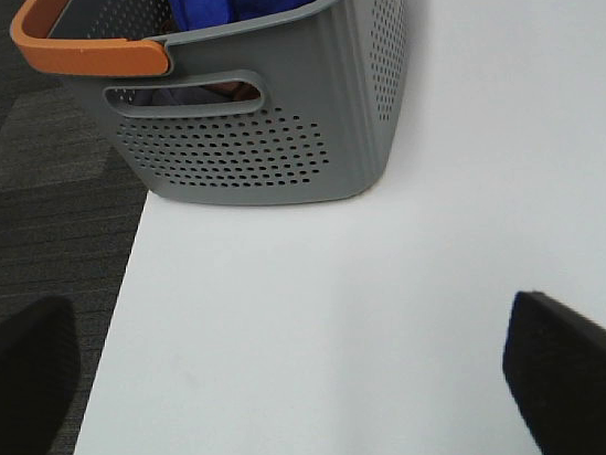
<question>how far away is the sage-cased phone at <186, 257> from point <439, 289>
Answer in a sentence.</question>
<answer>I can't answer that: there isn't a sage-cased phone in the photo.</answer>
<question>What is the Euclidean distance between point <155, 72> and the lens at <322, 303>? Answer in a sentence.</question>
<answer>I can't find the lens in this picture.</answer>
<question>Find a grey perforated basket and give the pixel.</question>
<answer><270, 137></answer>
<question>Give a pixel on the floor, and its distance along the optical axis in cm.</question>
<answer><17, 214>, 158.1 centimeters</answer>
